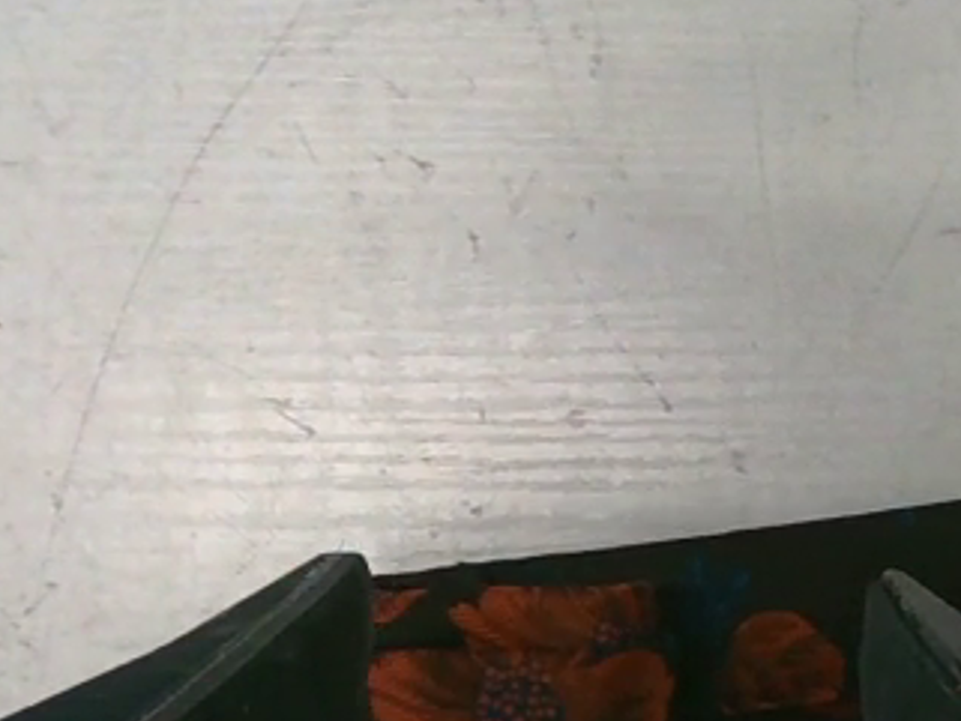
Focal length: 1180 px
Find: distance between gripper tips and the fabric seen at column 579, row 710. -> about 0.030 m
